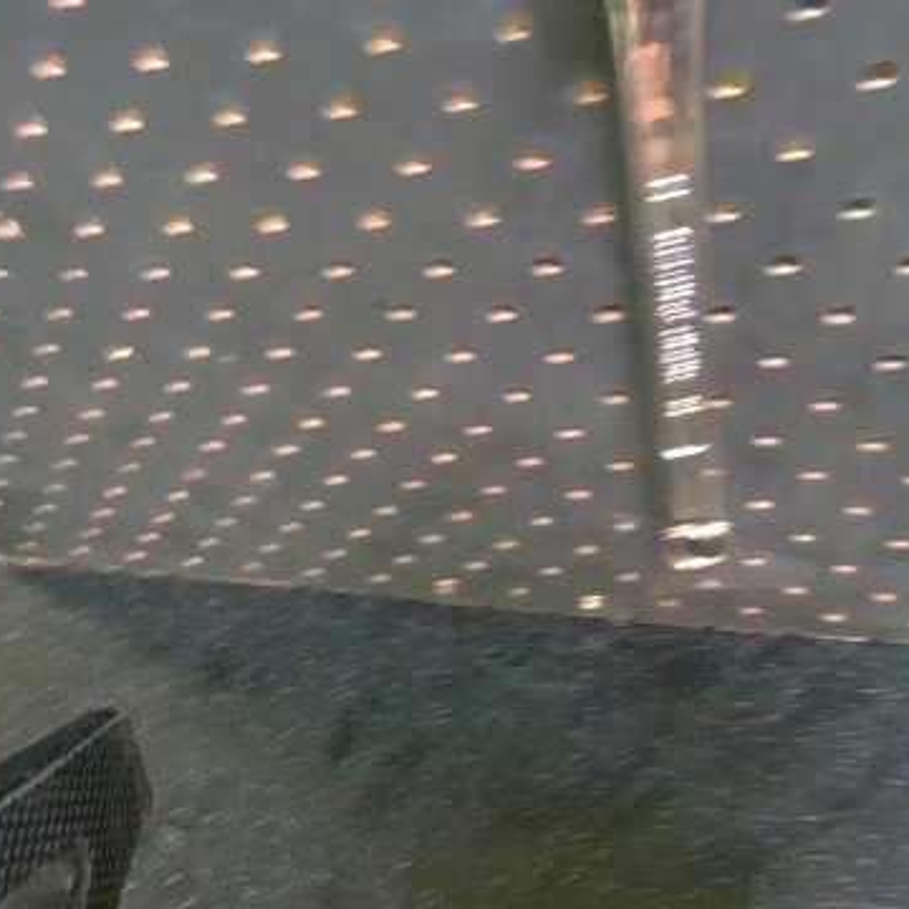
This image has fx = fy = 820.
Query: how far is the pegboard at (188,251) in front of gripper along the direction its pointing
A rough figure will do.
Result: Estimated 5 inches.
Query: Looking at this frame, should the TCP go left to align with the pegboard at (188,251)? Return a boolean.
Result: True
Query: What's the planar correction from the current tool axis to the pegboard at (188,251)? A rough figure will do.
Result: The gripper should go 4 inches to the left and 1 inch up.
